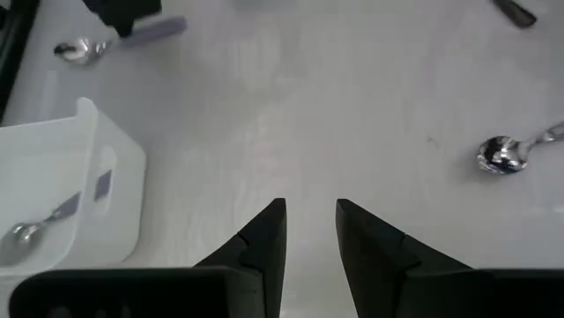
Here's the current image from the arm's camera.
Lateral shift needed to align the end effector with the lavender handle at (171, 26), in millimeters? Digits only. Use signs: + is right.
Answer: -155
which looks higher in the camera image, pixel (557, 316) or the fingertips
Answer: the fingertips
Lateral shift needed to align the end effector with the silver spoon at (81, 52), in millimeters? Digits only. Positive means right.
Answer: -279
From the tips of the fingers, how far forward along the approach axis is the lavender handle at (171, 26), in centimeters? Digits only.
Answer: 30.0
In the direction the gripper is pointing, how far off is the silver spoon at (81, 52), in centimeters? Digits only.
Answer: 30.1
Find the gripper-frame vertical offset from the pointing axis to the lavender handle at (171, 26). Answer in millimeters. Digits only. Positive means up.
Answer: 93
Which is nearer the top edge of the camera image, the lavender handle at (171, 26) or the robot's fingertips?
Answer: the lavender handle at (171, 26)
